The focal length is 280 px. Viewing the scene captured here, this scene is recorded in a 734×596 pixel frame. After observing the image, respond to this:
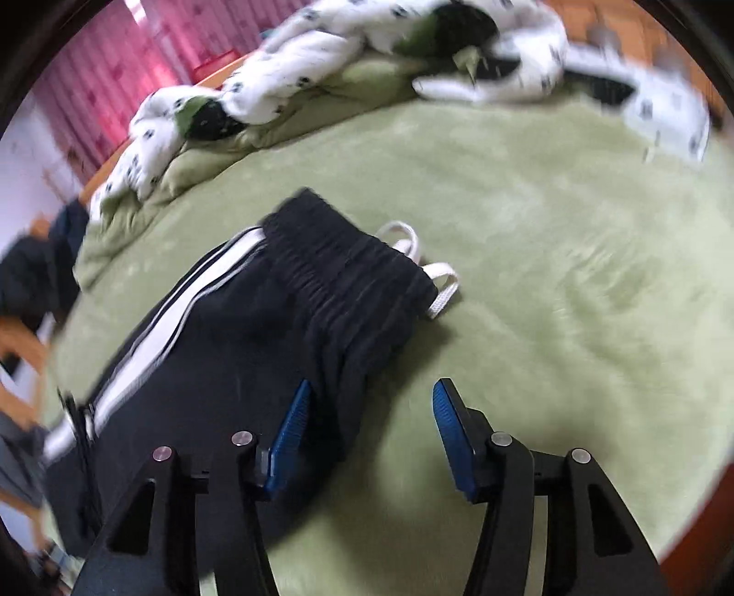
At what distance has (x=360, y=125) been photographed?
419 mm

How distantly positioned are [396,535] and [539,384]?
10.9 cm

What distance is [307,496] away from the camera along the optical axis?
0.427ft

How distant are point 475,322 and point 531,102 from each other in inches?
18.27

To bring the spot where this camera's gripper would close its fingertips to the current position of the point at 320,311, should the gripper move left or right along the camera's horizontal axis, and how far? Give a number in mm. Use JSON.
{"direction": "left", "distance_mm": 29}

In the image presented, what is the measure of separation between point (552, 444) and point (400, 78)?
58.6cm

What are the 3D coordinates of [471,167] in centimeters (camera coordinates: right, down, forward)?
(10.4, -15.1, 25.5)

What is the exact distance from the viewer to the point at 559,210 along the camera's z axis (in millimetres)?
189

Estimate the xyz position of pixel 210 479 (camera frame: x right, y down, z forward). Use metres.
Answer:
(-0.041, 0.042, 0.054)

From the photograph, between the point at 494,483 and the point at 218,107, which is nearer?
the point at 494,483

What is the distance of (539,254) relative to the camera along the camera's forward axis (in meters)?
0.173

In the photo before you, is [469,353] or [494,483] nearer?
[494,483]

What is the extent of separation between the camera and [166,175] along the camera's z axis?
488 mm

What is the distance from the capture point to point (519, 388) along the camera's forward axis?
0.133 metres

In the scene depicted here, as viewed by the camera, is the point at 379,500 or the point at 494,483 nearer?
the point at 494,483

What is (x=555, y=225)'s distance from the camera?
182 mm

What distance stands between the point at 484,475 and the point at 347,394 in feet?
0.265

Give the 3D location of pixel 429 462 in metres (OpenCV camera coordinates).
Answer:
(0.029, 0.077, 0.128)

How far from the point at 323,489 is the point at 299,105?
610 mm

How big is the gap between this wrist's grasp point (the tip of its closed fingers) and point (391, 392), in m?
0.029

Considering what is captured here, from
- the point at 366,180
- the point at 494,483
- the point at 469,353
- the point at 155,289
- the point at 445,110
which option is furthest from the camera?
the point at 445,110

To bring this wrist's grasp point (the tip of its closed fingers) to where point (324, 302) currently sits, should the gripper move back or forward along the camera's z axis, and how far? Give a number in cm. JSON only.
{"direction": "forward", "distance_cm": 2.1}

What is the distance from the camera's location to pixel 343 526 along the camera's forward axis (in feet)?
0.391

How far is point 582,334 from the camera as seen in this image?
134 millimetres

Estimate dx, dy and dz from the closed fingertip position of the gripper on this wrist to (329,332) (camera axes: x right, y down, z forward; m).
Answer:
(-0.023, -0.026, 0.013)

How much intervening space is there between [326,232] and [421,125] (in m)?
0.310

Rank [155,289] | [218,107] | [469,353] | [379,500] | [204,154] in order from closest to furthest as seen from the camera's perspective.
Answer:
[379,500] → [469,353] → [155,289] → [218,107] → [204,154]
